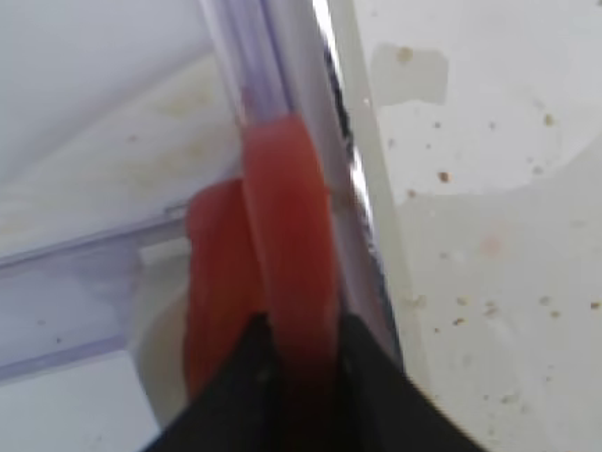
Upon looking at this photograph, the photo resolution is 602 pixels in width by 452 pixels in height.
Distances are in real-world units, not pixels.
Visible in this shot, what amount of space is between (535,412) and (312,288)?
13.9 cm

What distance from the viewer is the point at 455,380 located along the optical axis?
0.200 metres

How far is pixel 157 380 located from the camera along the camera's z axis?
12.4 cm

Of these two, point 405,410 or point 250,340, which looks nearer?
point 405,410

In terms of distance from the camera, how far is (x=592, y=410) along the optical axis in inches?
8.19

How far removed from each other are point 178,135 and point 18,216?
1.78 inches

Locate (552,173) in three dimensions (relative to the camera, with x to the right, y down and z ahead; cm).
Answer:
(6.4, -1.3, 17.3)

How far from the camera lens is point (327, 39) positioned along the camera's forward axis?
0.508 ft

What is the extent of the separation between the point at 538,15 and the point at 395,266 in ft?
0.232

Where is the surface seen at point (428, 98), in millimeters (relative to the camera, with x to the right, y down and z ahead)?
(31, -31, 162)

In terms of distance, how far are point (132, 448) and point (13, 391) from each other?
0.038 m

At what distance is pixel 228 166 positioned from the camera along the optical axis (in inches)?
6.62

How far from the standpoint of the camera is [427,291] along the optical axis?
0.610 ft

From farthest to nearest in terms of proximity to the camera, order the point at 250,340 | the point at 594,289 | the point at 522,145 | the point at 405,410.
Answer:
the point at 594,289 > the point at 522,145 > the point at 250,340 > the point at 405,410

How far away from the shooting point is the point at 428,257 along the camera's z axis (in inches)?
7.15

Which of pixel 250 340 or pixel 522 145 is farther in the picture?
pixel 522 145

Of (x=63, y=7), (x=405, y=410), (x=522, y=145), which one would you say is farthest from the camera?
(x=522, y=145)

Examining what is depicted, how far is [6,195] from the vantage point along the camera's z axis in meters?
0.167

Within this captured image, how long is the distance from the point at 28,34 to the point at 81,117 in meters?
0.021

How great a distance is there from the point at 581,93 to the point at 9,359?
0.164 m

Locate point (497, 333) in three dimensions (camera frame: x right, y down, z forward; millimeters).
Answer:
(55, 30, 193)

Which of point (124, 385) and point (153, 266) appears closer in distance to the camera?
point (153, 266)

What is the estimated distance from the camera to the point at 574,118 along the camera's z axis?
16.7 centimetres
